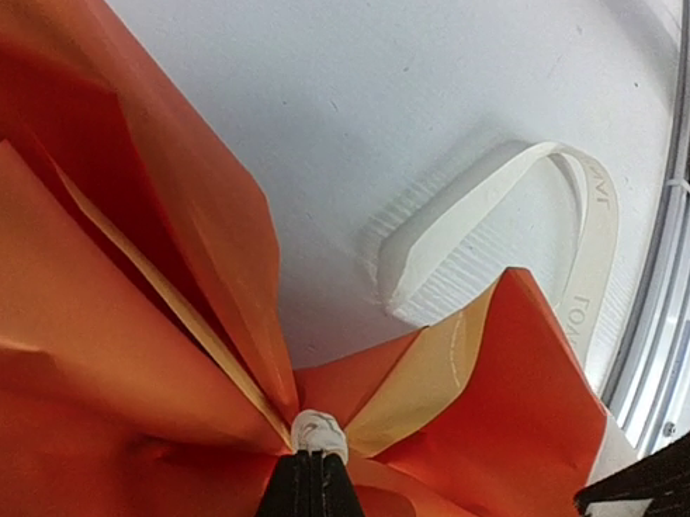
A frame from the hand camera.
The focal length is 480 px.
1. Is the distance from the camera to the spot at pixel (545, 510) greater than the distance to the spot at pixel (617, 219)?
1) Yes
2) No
2
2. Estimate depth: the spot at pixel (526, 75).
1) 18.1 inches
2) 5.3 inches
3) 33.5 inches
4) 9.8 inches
4
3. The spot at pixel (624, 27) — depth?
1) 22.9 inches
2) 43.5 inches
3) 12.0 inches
3
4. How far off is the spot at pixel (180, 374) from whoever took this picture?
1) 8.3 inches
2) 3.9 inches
2
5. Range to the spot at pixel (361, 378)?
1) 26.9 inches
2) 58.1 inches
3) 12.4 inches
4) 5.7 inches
4
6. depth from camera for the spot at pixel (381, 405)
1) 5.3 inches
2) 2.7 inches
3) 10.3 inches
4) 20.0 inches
1
